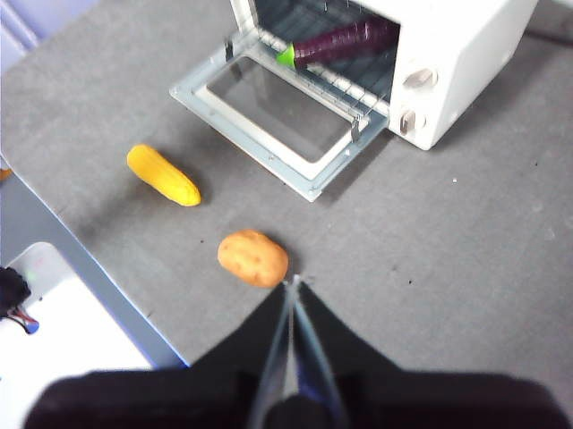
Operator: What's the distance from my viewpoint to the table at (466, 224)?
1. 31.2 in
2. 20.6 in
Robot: 2
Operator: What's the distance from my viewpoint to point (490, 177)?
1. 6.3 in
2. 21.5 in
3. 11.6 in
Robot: 2
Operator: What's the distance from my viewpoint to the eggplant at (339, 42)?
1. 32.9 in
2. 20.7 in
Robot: 2
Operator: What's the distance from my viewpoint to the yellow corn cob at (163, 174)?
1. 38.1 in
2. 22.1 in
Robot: 2
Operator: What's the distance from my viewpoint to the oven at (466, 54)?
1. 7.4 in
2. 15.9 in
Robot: 2
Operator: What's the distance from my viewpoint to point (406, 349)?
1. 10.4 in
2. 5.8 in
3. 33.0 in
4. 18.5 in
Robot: 4
